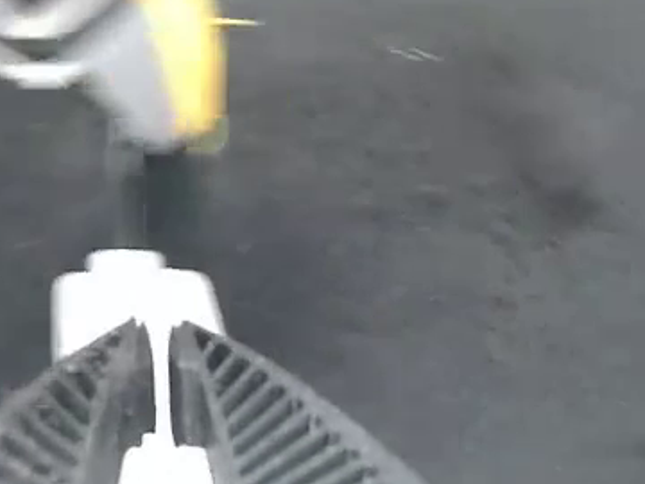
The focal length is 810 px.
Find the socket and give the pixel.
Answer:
(126,303)

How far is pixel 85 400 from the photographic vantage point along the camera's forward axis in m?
0.105

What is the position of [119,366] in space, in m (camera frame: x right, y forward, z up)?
(-0.029, 0.113, -0.018)

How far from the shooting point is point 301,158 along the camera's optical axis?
0.203 metres

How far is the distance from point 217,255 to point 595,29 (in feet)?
0.460

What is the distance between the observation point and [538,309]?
0.208 m

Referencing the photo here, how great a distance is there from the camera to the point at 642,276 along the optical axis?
22.1 centimetres

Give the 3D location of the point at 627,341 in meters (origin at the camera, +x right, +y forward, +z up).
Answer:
(0.074, 0.212, -0.024)

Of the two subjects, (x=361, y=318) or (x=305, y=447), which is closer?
(x=305, y=447)

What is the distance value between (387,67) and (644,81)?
0.262ft

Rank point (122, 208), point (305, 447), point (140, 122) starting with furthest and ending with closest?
point (122, 208) > point (140, 122) > point (305, 447)

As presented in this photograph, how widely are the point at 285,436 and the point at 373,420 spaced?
0.084m

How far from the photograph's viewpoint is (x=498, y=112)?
22.8 centimetres

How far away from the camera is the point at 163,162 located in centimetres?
19.0

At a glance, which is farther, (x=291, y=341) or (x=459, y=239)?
(x=459, y=239)

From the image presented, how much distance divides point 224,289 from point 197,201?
0.073 ft

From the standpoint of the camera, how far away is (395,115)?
21.7 cm

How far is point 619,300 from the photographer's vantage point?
0.216 meters
